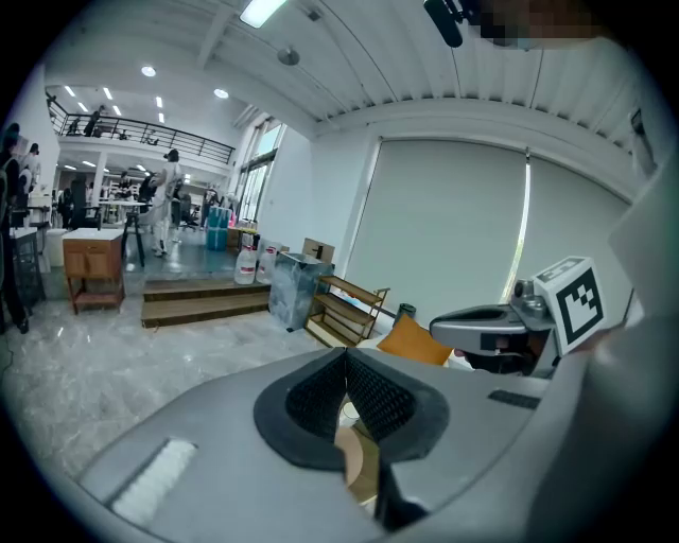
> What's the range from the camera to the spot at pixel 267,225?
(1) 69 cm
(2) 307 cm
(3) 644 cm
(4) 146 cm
2
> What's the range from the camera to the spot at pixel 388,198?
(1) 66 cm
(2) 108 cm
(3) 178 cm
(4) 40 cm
3
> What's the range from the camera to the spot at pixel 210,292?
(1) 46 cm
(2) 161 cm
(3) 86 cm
2
